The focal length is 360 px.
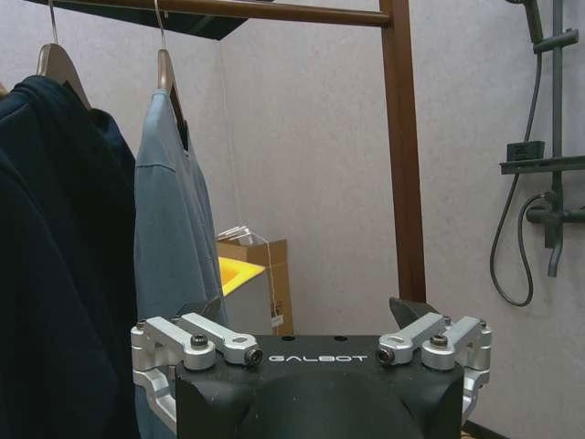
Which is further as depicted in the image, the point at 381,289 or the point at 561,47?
the point at 381,289

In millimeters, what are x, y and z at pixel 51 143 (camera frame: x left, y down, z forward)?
(236, -78, 351)

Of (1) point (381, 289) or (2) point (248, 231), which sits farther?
(2) point (248, 231)

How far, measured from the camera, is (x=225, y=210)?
274.5 centimetres

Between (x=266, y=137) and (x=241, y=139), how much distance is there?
11.95 inches

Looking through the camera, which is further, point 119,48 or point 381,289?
point 119,48

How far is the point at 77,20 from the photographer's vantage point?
2058 mm

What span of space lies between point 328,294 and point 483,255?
94.6 cm

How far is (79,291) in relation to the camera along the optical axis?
0.35 m

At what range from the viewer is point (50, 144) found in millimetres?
350

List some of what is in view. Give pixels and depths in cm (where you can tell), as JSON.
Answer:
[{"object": "garment", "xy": [169, 230]}, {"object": "post", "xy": [402, 147], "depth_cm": 66.6}]

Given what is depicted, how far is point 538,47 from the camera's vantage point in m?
1.11

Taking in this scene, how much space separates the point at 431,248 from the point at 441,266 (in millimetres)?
87

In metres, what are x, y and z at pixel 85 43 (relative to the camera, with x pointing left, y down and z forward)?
(1.211, -1.057, 2.101)

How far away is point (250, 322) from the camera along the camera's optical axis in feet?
5.53

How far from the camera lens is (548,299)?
1.25 metres

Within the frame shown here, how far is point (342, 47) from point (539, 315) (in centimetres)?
146.9

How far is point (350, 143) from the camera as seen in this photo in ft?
6.05
